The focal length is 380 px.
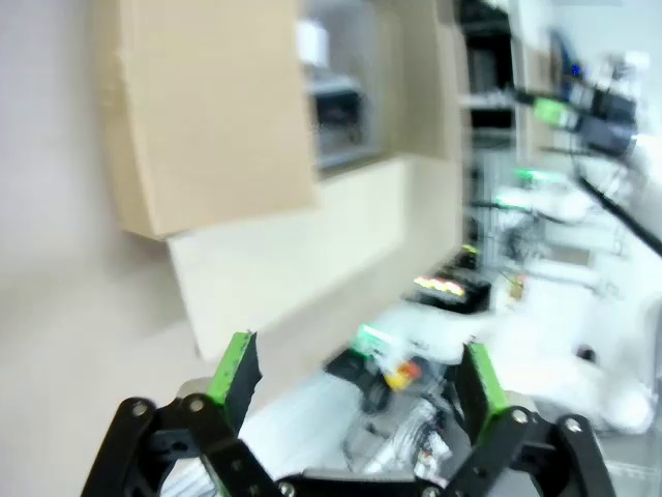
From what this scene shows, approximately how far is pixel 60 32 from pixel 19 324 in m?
0.275

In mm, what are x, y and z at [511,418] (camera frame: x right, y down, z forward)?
(54, 49, 96)

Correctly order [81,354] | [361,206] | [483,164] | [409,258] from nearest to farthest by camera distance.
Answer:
[81,354], [361,206], [409,258], [483,164]

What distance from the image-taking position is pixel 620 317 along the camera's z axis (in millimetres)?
2290

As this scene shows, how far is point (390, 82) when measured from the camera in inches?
19.52

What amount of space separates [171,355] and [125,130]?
0.862 ft

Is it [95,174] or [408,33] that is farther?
[408,33]

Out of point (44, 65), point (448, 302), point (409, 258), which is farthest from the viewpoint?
point (448, 302)

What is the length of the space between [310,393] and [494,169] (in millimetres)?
1286

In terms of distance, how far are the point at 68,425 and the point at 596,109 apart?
2.284 ft

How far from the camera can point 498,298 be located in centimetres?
184.0

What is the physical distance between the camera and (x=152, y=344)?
1.240ft

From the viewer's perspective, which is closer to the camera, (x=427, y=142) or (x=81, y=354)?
(x=81, y=354)

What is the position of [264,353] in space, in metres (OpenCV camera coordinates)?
(-0.095, 0.141, 0.516)

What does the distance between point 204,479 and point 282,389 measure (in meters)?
0.298

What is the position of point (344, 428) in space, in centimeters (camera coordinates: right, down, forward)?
(3.9, 48.7, 97.5)

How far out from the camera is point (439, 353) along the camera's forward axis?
0.831m

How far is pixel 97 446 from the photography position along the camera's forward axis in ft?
1.074

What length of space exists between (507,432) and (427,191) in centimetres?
74.1

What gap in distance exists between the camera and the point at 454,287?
2.372 metres

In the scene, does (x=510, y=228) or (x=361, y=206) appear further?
(x=510, y=228)

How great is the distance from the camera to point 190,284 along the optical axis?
0.294 m

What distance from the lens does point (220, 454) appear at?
3.26 inches
